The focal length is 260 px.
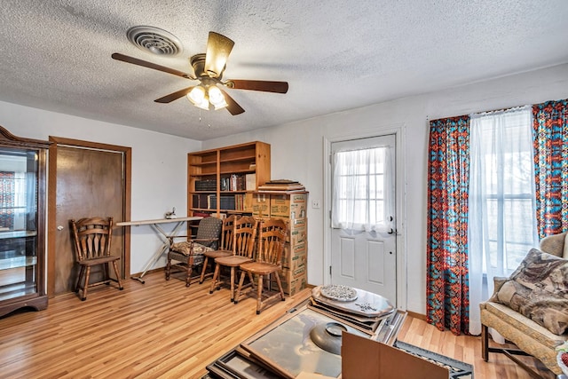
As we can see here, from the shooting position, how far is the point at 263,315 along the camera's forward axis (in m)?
2.79

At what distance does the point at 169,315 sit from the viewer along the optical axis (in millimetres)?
2781

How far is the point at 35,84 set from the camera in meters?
2.47

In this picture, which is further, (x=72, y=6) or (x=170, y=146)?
(x=170, y=146)

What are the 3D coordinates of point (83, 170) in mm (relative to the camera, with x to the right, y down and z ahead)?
(-2836, -264, 3619)

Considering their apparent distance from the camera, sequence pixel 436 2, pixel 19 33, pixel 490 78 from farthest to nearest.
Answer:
pixel 490 78
pixel 19 33
pixel 436 2

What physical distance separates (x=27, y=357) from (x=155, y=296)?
4.23 ft

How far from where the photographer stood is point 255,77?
2295 millimetres

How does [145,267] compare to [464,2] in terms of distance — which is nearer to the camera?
[464,2]

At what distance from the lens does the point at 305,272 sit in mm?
3602

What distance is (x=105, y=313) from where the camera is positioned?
2.81 m

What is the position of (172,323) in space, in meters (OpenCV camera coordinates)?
(-1.14, 1.37, 2.62)

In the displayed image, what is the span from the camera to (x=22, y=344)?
2.23 m

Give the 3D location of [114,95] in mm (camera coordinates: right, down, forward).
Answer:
(-1809, -1006, 2732)

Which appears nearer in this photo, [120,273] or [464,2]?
[464,2]

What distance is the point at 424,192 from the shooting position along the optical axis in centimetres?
271

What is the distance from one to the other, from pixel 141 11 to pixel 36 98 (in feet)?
7.58

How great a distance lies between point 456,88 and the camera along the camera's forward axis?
2.54 meters

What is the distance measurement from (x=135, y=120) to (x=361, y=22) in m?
3.34

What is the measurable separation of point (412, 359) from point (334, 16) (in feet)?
5.67

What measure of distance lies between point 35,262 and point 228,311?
7.40 ft

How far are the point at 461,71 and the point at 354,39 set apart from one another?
117 cm

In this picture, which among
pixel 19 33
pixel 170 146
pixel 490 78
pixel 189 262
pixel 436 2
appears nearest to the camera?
pixel 436 2
